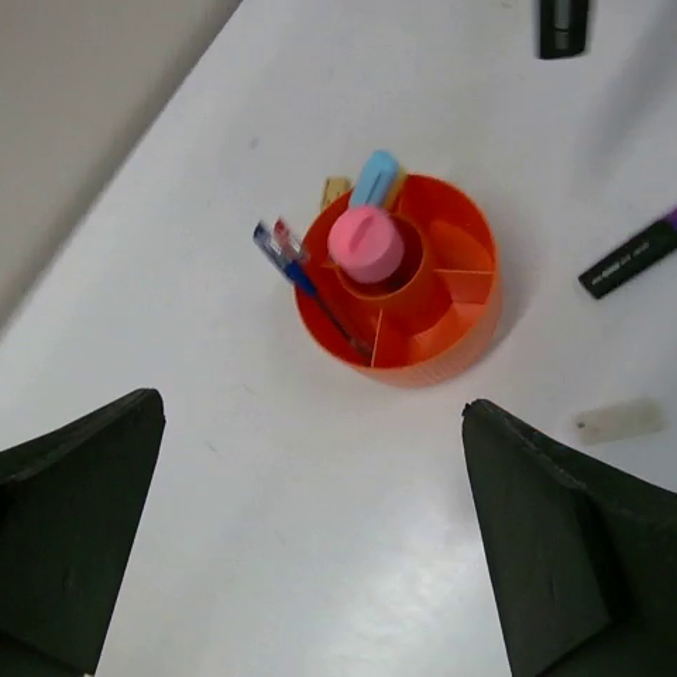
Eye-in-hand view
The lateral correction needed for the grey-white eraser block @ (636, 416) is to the right.
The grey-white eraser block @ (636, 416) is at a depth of 15 inches.
